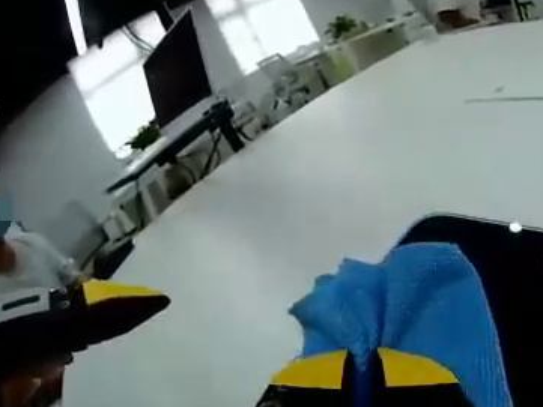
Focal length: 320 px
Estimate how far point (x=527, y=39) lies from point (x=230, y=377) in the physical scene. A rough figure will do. 66 centimetres.
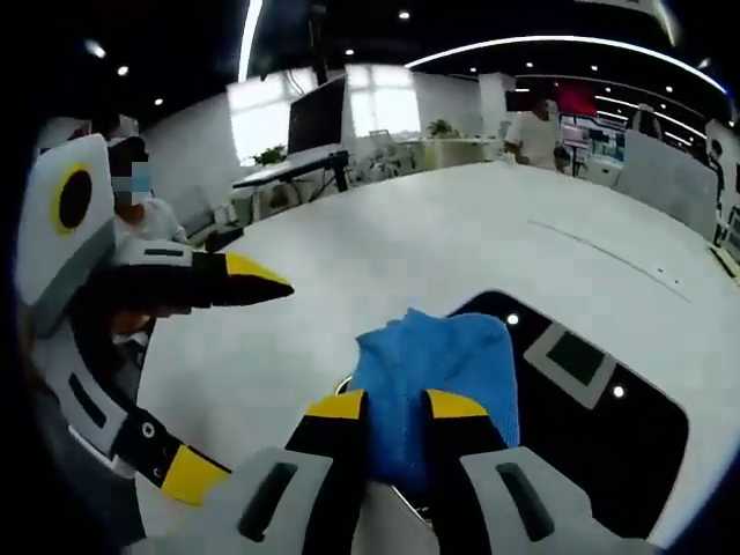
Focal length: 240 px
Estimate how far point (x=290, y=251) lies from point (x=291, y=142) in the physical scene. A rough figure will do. 65 centimetres.
